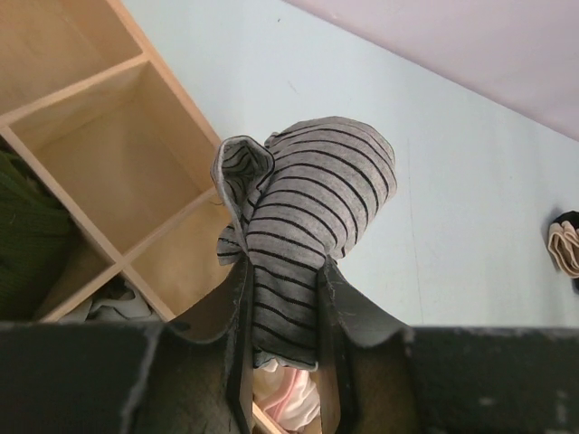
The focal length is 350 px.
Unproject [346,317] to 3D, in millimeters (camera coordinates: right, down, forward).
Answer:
(13, 23, 82)

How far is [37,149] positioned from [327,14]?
250 mm

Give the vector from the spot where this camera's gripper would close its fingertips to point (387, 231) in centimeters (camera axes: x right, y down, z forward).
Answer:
(9.1, -0.6, 18.4)

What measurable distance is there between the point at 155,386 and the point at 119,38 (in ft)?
0.793

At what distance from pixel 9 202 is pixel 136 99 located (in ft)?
0.415

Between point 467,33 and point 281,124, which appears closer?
point 281,124

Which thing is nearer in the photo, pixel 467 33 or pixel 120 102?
pixel 120 102

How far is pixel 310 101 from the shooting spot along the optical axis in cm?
30.0

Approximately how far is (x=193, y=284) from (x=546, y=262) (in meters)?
0.521

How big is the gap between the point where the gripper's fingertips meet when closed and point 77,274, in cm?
14.1

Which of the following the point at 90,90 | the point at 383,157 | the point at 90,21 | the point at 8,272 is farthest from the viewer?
the point at 90,21

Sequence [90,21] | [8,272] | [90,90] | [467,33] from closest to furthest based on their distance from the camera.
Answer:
[8,272] < [90,90] < [90,21] < [467,33]

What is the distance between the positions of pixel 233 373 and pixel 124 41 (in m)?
0.225

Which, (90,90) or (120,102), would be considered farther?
(120,102)

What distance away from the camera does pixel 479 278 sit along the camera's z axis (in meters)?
0.411

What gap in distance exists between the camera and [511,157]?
492mm

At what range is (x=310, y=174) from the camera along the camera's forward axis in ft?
0.431

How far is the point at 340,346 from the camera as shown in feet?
0.235

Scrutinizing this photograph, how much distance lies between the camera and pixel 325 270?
0.395 feet

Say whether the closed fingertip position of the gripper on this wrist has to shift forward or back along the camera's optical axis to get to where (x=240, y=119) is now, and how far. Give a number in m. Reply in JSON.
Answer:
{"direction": "forward", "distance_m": 0.107}

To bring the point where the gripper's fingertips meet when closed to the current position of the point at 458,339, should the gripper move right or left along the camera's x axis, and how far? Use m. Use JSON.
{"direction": "right", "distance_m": 0.018}

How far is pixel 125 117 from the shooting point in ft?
0.852

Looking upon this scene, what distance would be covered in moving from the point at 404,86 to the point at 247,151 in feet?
0.973

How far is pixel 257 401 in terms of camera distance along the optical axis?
0.736 ft

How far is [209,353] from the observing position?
53mm

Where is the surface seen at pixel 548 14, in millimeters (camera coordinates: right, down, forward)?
(225, -180, 308)

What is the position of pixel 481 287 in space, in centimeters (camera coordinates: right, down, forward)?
(22.2, 8.0, 41.1)
